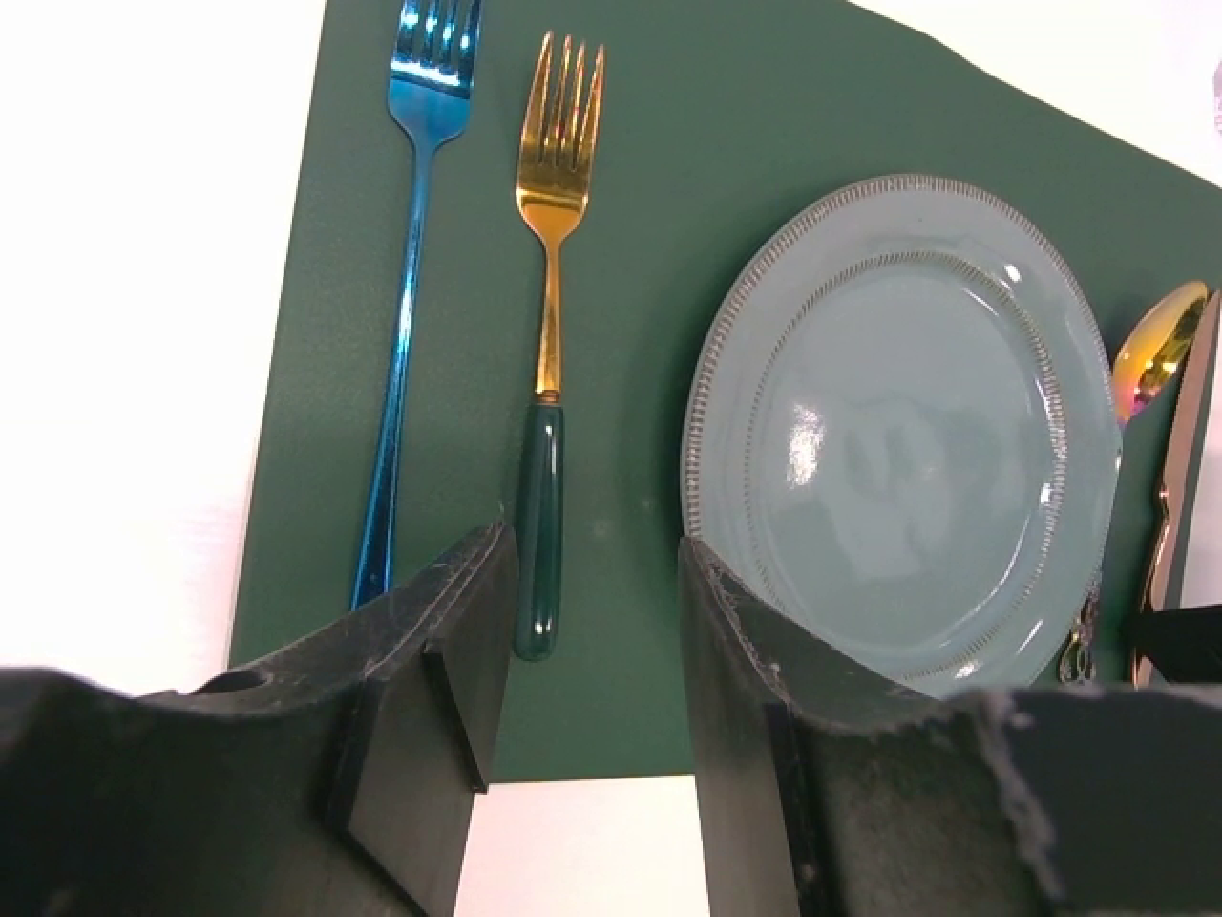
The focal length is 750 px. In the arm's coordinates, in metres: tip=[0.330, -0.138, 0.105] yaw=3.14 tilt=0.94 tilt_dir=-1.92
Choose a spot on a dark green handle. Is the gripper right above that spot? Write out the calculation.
Dark green handle: pixel (541, 497)
Going straight down, the gripper lands at: (481, 508)
Gap right in the picture: about 0.017 m
Gap up in the picture: about 0.003 m
Picture right, in the arm's axes = (cos(yaw), sin(yaw)) = (cos(3.14), sin(3.14)) = (-1.000, 0.002)
Picture up, in the arm's axes = (-sin(yaw), cos(yaw)) = (-0.002, -1.000)
Move = gap right * picture right + gap up * picture up = 0.017 * (-1.000, 0.002) + 0.003 * (-0.002, -1.000) = (-0.017, -0.003) m
New position = tip + move = (0.330, -0.138) + (-0.017, -0.003) = (0.313, -0.141) m
Distance to move = sqrt((-0.017)^2 + (-0.003)^2) = 0.017 m
Lined up (within 0.02 m)? 0.017 < 0.02, so yes
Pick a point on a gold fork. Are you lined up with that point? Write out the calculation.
Gold fork: pixel (562, 115)
Going straight down, the gripper lands at: (481, 508)
Gap right in the picture: about 0.023 m
Gap up in the picture: about 0.124 m
Picture right, in the arm's axes = (cos(yaw), sin(yaw)) = (cos(3.14), sin(3.14)) = (-1.000, 0.002)
Picture up, in the arm's axes = (-sin(yaw), cos(yaw)) = (-0.002, -1.000)
Move = gap right * picture right + gap up * picture up = 0.023 * (-1.000, 0.002) + 0.124 * (-0.002, -1.000) = (-0.023, -0.124) m
New position = tip + move = (0.330, -0.138) + (-0.023, -0.124) = (0.307, -0.262) m
Distance to move = sqrt((-0.023)^2 + (-0.124)^2) = 0.126 m
Lined up (within 0.02 m)? 0.126 >= 0.02, so no
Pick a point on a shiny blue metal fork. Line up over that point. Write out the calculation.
Shiny blue metal fork: pixel (434, 42)
Going straight down, the gripper lands at: (481, 508)
Gap right in the picture: about -0.017 m
Gap up in the picture: about 0.138 m
Picture right, in the arm's axes = (cos(yaw), sin(yaw)) = (cos(3.14), sin(3.14)) = (-1.000, 0.002)
Picture up, in the arm's axes = (-sin(yaw), cos(yaw)) = (-0.002, -1.000)
Move = gap right * picture right + gap up * picture up = -0.017 * (-1.000, 0.002) + 0.138 * (-0.002, -1.000) = (0.017, -0.138) m
New position = tip + move = (0.330, -0.138) + (0.017, -0.138) = (0.347, -0.276) m
Distance to move = sqrt(0.017^2 + (-0.138)^2) = 0.139 m
Lined up to begin with (within 0.02 m)? 0.139 >= 0.02, so no
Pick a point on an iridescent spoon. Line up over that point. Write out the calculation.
Iridescent spoon: pixel (1152, 354)
Going straight down, the gripper lands at: (481, 508)
Gap right in the picture: about 0.307 m
Gap up in the picture: about 0.063 m
Picture right, in the arm's axes = (cos(yaw), sin(yaw)) = (cos(3.14), sin(3.14)) = (-1.000, 0.002)
Picture up, in the arm's axes = (-sin(yaw), cos(yaw)) = (-0.002, -1.000)
Move = gap right * picture right + gap up * picture up = 0.307 * (-1.000, 0.002) + 0.063 * (-0.002, -1.000) = (-0.307, -0.062) m
New position = tip + move = (0.330, -0.138) + (-0.307, -0.062) = (0.023, -0.200) m
Distance to move = sqrt((-0.307)^2 + (-0.062)^2) = 0.313 m
Lined up to begin with (within 0.02 m)? 0.313 >= 0.02, so no
